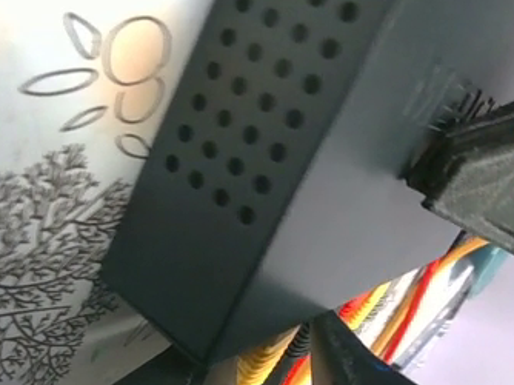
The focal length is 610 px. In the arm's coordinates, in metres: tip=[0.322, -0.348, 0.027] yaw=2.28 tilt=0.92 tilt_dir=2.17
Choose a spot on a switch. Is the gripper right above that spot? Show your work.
Switch: at (334, 68)
Where the gripper would land: (238, 292)
Gap right in the image ≈ 0.001 m
Gap up in the image ≈ 0.081 m
Image right, in the arm's axes = (cos(yaw), sin(yaw)) = (cos(2.28), sin(2.28)) = (-0.651, 0.759)
Image up, in the arm's axes = (-sin(yaw), cos(yaw)) = (-0.759, -0.651)
Move = gap right × image right + gap up × image up = 0.001 × (-0.651, 0.759) + 0.081 × (-0.759, -0.651) = (-0.062, -0.052) m
New position = tip + move = (0.322, -0.348) + (-0.062, -0.052) = (0.260, -0.400) m
Distance to move = √((-0.062)² + (-0.052)²) = 0.081 m
Lined up (within 0.02 m)? 0.081 ≥ 0.02, so no
